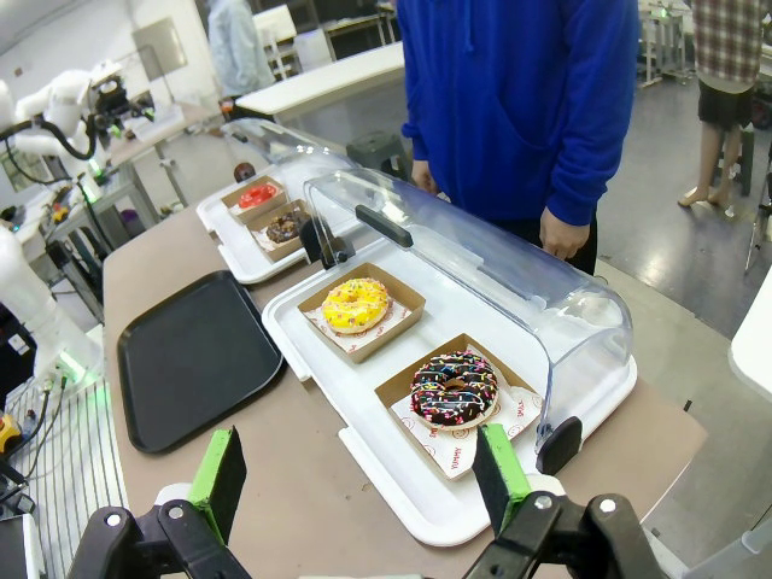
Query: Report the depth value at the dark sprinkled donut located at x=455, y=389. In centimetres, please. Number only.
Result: 44.6
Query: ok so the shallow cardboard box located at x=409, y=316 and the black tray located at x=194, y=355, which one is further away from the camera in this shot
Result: black tray
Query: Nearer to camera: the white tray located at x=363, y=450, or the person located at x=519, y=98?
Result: white tray
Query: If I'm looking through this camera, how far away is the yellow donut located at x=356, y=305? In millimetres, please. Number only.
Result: 583
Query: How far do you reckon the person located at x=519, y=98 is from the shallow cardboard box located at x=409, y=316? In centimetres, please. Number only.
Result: 36.6
